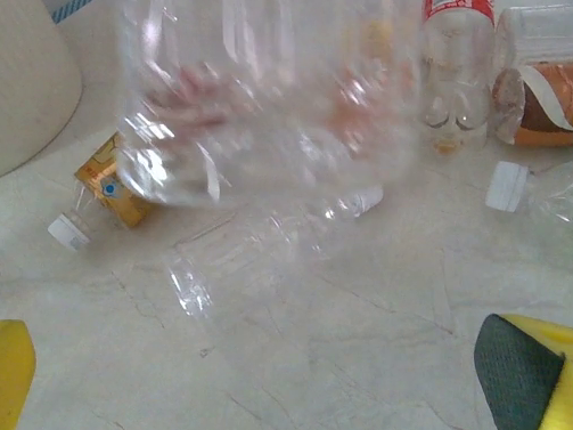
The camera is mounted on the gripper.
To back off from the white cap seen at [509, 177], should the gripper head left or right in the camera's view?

Left.

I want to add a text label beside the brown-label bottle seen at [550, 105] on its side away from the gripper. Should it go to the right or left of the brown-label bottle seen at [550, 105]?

Right.

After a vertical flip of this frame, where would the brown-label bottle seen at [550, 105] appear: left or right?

Right.

